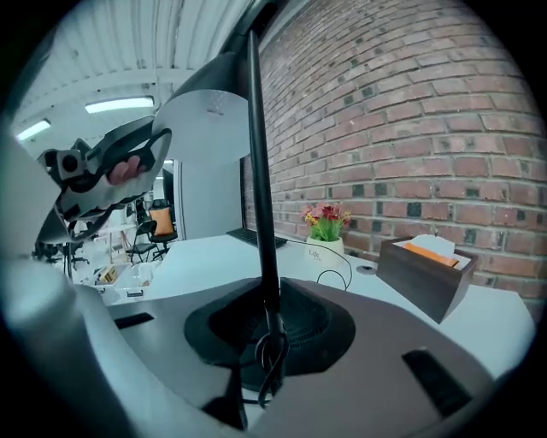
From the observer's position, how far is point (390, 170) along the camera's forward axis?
294mm

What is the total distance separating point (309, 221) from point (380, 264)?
0.220 m

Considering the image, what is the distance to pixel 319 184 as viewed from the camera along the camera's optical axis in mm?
526

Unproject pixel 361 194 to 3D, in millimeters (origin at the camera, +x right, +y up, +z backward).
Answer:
(298, 75, -382)

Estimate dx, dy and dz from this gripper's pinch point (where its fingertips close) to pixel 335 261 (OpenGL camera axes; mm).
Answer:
(188, -76, -237)

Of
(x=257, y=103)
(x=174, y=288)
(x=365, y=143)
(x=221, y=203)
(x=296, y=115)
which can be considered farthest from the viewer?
(x=221, y=203)

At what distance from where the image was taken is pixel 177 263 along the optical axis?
0.389m

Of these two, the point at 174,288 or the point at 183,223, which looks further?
the point at 183,223

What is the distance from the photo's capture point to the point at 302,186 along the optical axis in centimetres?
60.9

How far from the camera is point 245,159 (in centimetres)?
111.6

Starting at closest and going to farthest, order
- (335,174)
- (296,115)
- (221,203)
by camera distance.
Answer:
1. (335,174)
2. (296,115)
3. (221,203)

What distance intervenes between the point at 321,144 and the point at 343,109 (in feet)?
0.544

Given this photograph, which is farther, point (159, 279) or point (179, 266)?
point (179, 266)

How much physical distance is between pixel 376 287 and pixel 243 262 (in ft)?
1.269

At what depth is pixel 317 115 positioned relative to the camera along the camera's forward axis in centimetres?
47.0

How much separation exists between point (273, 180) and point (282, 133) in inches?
11.41

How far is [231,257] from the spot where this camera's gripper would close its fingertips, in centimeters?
39.1

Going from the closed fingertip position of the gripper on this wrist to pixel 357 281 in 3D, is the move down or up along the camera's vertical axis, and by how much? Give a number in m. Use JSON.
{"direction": "down", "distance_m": 0.104}

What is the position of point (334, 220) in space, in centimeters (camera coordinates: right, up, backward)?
(18.0, -1.0, -35.7)

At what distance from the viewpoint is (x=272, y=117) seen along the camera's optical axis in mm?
740

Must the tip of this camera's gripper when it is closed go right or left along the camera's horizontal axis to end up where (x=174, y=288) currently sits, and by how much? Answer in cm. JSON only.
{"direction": "left", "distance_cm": 24.0}

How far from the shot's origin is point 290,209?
0.698 meters

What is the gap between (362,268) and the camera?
31.5cm

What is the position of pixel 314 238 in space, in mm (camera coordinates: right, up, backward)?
(128, -67, -392)

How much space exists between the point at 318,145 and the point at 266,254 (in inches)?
22.11

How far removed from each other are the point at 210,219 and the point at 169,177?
2.066 meters
